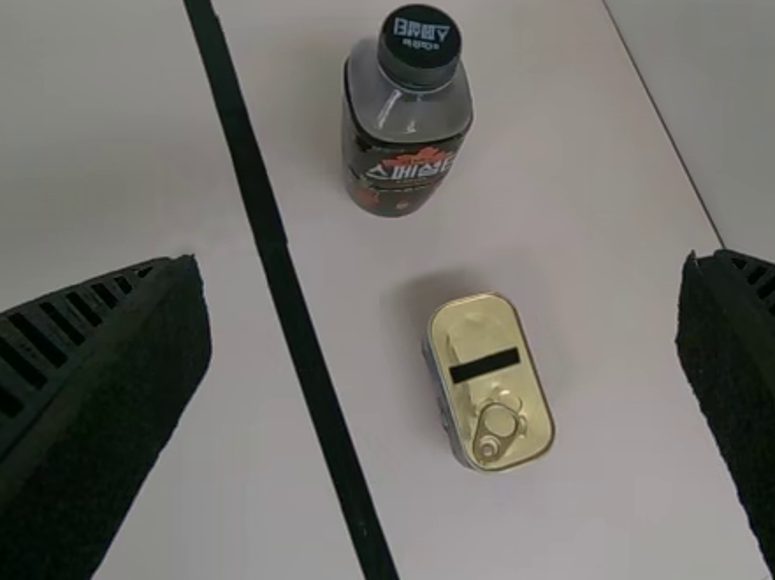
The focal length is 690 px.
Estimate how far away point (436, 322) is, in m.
0.41
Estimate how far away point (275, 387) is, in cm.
41.6
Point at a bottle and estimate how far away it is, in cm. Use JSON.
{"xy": [408, 101], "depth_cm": 34.8}
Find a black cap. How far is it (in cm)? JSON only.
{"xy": [419, 36], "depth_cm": 33.1}
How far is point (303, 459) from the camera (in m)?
0.41
